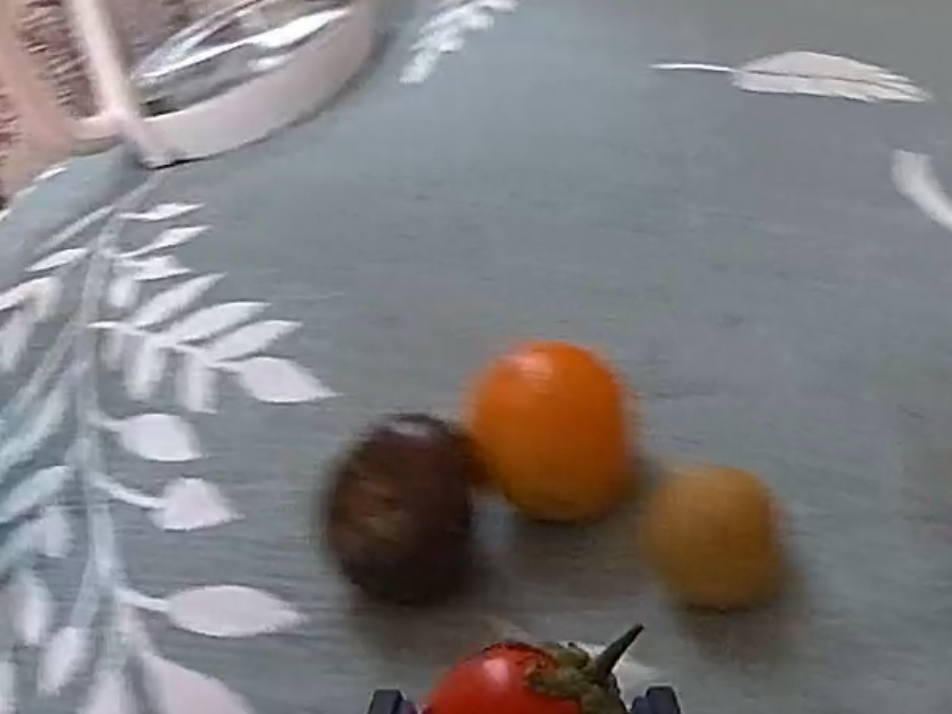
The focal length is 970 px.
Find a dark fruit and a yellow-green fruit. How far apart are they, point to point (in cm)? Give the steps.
Dark fruit: at (400, 509), depth: about 19.9 cm
Yellow-green fruit: at (714, 537), depth: about 18.0 cm
Difference in the image plane: about 6.2 cm
Depth difference = 19.9 - 18.0 = 1.9 cm
Total distance = sqrt(difference in the image plane^2 + depth difference^2) = sqrt(6.2^2 + 1.9^2) = 6.5 cm
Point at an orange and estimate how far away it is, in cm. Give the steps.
Location: (552, 430)
Edge pixels: (524, 343), (585, 525)
Span in pixels = sqrt((585 - 524)^2 + (525 - 343)^2) = 192 px
Actual span: about 4.2 cm
Depth = focal length * actual span / span in pixels = 970 * 4.2 / 192 = 21.2 cm
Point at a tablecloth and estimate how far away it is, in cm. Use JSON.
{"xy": [690, 192], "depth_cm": 29.5}
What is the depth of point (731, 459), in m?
0.217
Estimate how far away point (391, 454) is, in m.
0.205
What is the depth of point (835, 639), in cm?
17.7
